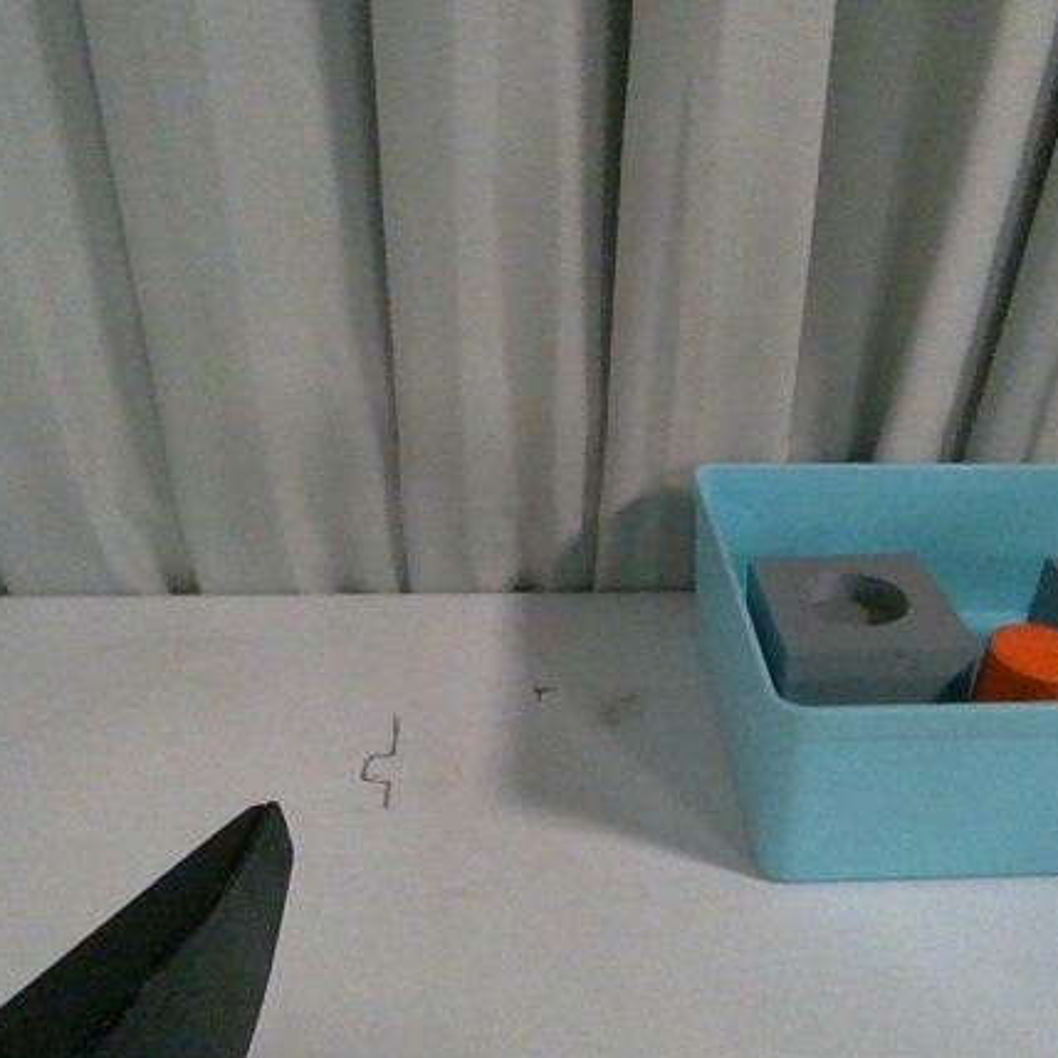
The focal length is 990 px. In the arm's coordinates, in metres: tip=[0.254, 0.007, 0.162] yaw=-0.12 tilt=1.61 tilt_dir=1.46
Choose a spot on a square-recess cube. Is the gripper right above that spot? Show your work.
Square-recess cube: at (854, 629)
Spot straight below the gripper: below the picture
Offset right in the picture ≈ 0.122 m
Offset up in the picture ≈ 0.321 m
Picture right, in the arm's axes = (cos(yaw), sin(yaw)) = (cos(-0.12), sin(-0.12)) = (0.993, -0.120)
Picture up, in the arm's axes = (-sin(yaw), cos(yaw)) = (0.120, 0.993)
Move = offset right × picture right + offset up × picture up = 0.122 × (0.993, -0.120) + 0.321 × (0.120, 0.993) = (0.160, 0.304) m
New position = tip + move = (0.254, 0.007) + (0.160, 0.304) = (0.414, 0.311) m
Distance to move = √(0.160² + 0.304²) = 0.344 m
Lined up (within 0.02 m)? 0.344 ≥ 0.02, so no
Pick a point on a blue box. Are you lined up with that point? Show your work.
Blue box: at (854, 789)
Spot straight below the gripper: below the picture
Offset right in the picture ≈ 0.109 m
Offset up in the picture ≈ 0.243 m
Picture right, in the arm's axes = (cos(yaw), sin(yaw)) = (cos(-0.12), sin(-0.12)) = (0.993, -0.120)
Picture up, in the arm's axes = (-sin(yaw), cos(yaw)) = (0.120, 0.993)
Move = offset right × picture right + offset up × picture up = 0.109 × (0.993, -0.120) + 0.243 × (0.120, 0.993) = (0.137, 0.228) m
New position = tip + move = (0.254, 0.007) + (0.137, 0.228) = (0.391, 0.235) m
Distance to move = √(0.137² + 0.228²) = 0.266 m
Lined up (within 0.02 m)? 0.266 ≥ 0.02, so no
